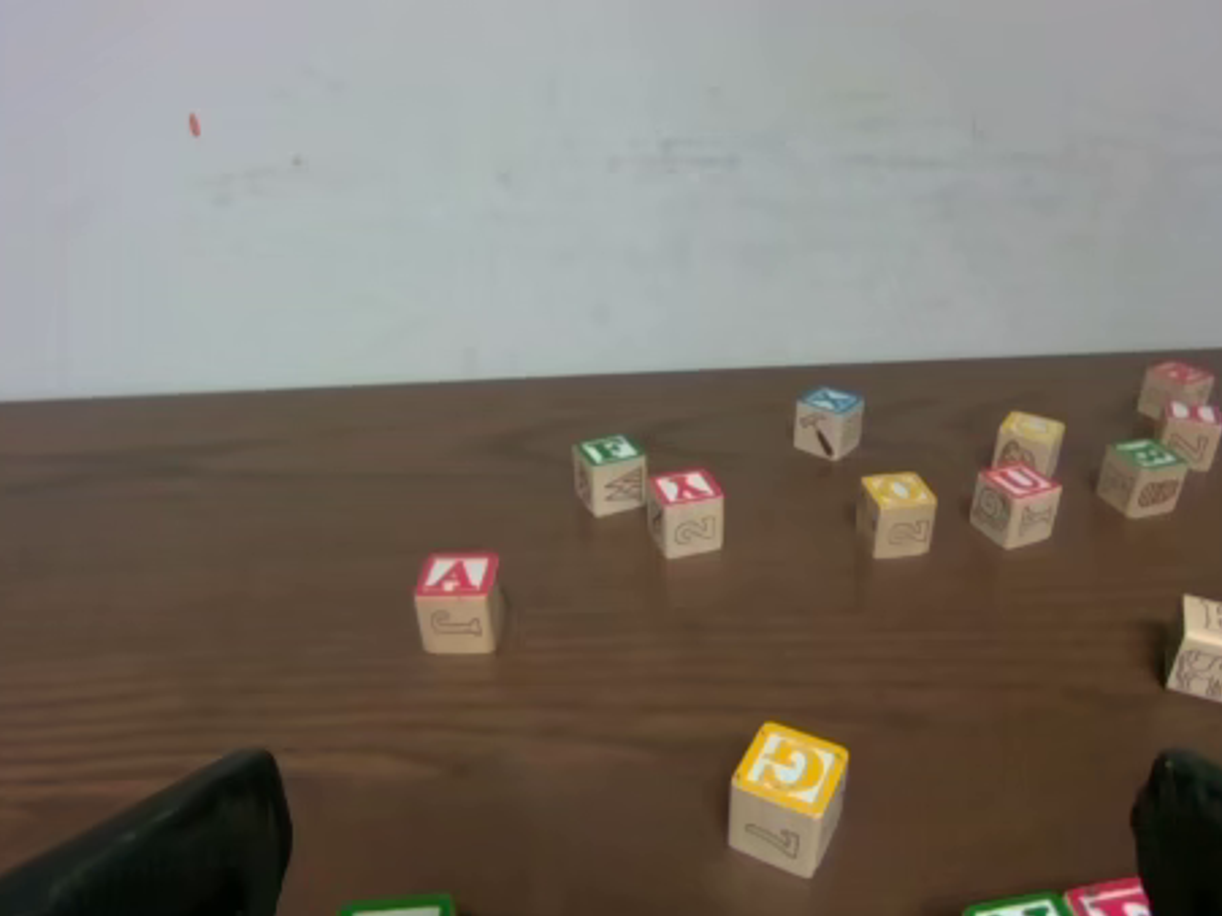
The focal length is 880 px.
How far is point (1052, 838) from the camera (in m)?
0.293
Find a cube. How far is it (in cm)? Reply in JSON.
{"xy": [1220, 659], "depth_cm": 33.6}
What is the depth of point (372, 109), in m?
0.521
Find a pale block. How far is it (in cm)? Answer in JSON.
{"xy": [1014, 505], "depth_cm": 42.6}
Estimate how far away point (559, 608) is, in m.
0.396
